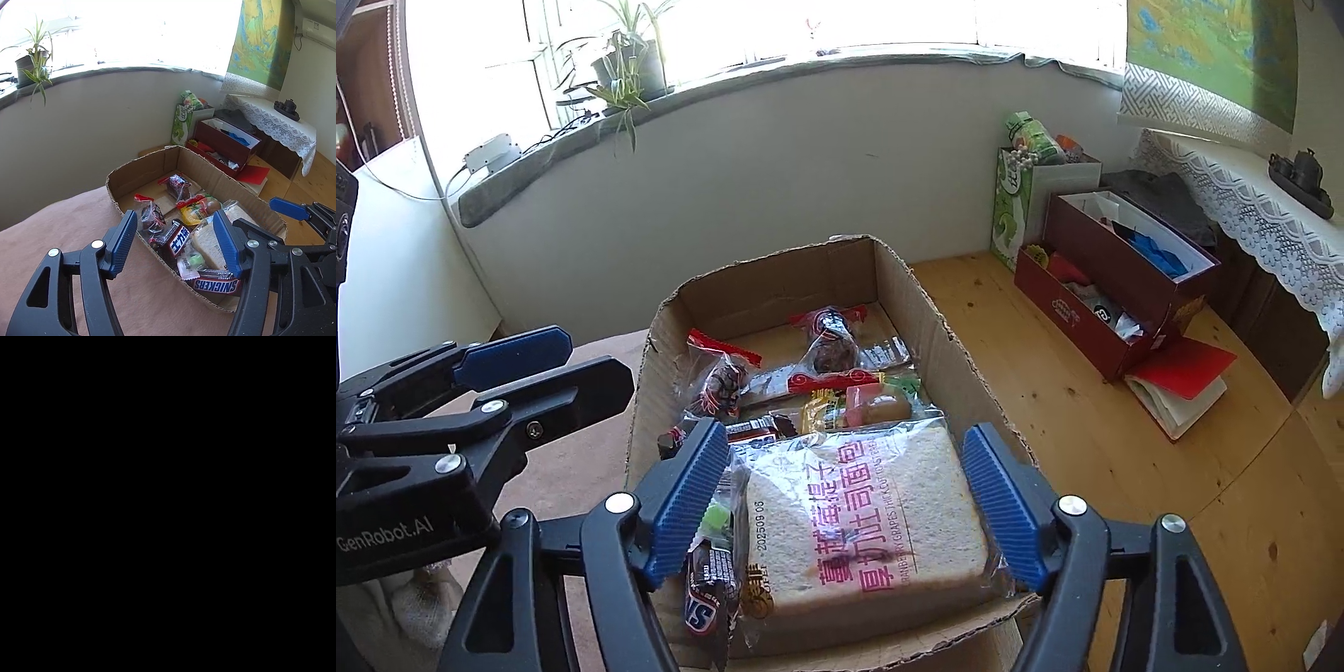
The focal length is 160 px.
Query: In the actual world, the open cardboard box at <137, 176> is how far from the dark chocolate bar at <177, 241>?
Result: 0.144 m
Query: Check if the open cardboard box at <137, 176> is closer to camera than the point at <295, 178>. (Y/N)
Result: Y
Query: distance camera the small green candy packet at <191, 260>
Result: 0.170 m
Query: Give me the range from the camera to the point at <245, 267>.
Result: 0.061 m
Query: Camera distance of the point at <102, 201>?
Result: 0.269 m
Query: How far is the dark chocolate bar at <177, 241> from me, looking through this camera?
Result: 0.191 m
